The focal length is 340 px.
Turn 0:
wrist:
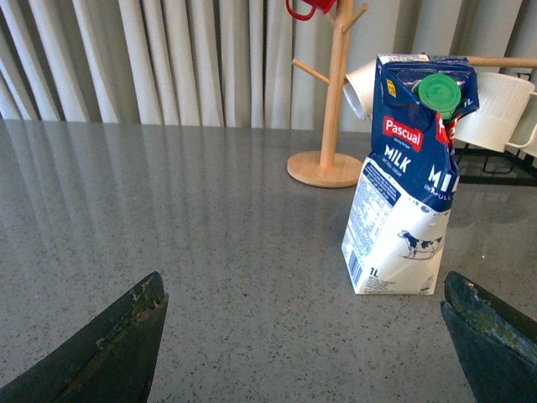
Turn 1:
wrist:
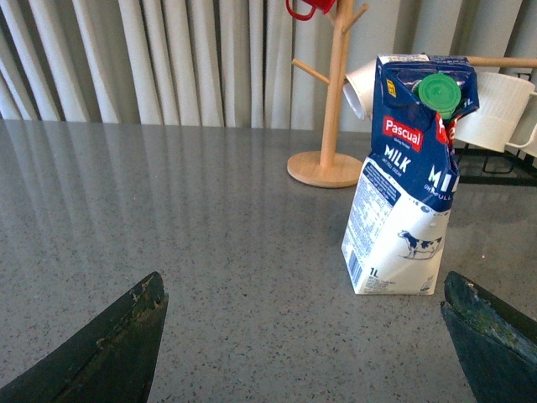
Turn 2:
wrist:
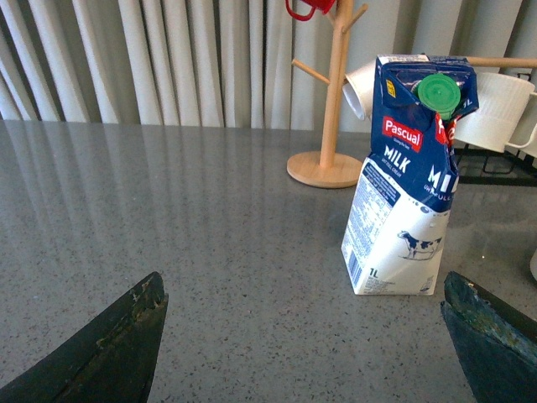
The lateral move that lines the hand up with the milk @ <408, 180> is 96 millimeters to the right.
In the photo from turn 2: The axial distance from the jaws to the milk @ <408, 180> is 146 millimeters.
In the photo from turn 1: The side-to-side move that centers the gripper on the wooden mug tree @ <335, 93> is 85 millimeters to the right.
